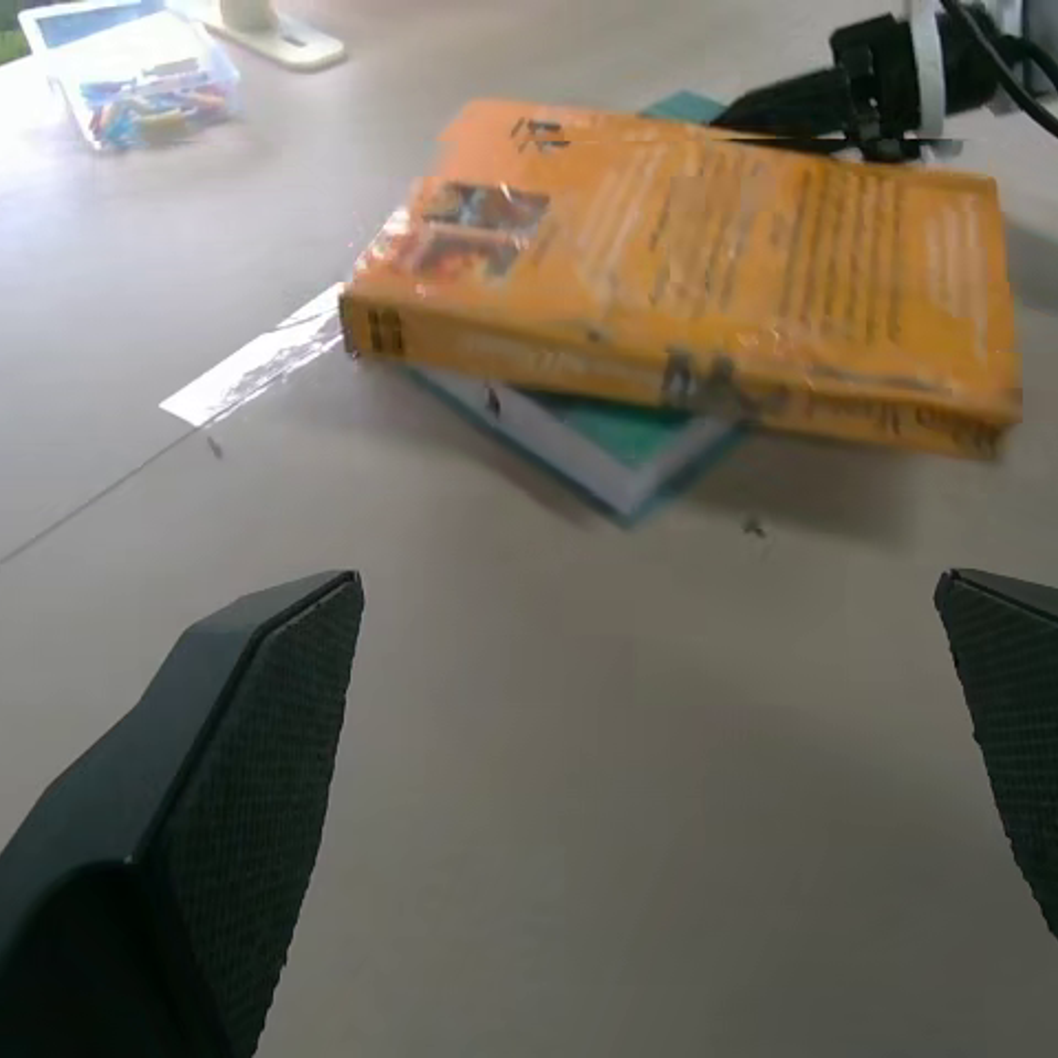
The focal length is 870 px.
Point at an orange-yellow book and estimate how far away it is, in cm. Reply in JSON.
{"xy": [631, 258], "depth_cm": 31.6}
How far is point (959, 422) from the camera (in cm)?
27.4
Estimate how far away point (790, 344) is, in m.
0.288
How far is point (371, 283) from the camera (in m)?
0.304
